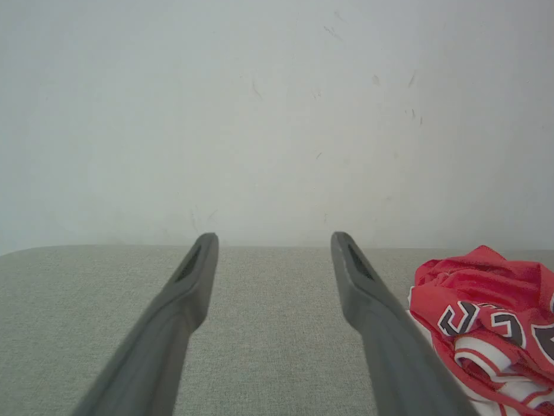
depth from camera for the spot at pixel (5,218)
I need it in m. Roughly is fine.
0.57 m
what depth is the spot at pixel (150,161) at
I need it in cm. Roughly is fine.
54 cm
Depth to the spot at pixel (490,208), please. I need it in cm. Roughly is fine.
61 cm
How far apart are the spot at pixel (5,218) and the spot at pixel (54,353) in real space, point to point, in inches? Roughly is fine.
19 in
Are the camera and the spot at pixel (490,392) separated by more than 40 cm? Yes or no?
No
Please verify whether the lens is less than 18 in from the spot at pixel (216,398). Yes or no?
Yes
